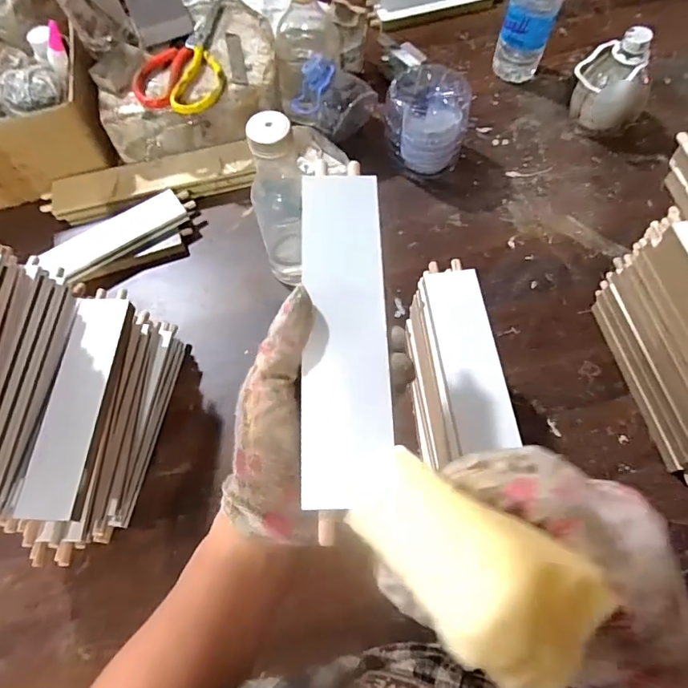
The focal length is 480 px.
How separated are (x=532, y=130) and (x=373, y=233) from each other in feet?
1.73

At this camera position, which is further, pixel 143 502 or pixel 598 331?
pixel 598 331

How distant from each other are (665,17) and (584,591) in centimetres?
95.7

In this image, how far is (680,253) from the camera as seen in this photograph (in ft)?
1.38

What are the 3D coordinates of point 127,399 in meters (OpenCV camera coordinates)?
(-0.203, 0.052, 0.452)

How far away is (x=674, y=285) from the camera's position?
0.43 meters

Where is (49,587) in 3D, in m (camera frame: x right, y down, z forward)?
(-0.279, 0.231, 0.457)

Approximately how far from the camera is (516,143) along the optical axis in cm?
66.8

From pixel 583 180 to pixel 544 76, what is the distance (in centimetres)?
19.9

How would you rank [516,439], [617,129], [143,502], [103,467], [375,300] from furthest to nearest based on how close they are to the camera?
[617,129]
[143,502]
[103,467]
[516,439]
[375,300]

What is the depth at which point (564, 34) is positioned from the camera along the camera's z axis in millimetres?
758

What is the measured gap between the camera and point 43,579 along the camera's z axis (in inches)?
18.06

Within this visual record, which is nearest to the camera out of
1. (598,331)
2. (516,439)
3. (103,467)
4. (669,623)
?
(669,623)

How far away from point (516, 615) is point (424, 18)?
0.89 meters

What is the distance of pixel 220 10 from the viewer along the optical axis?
648mm

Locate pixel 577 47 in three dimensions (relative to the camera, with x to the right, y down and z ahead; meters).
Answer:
(0.359, -0.455, 0.740)

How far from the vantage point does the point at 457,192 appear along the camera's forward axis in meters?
0.64

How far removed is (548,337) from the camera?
55.0 cm

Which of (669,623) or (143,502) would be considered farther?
(143,502)

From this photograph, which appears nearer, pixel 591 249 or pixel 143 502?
pixel 143 502

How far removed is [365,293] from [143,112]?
0.48 m

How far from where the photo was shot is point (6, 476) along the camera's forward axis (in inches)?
14.78

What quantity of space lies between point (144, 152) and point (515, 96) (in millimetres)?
528
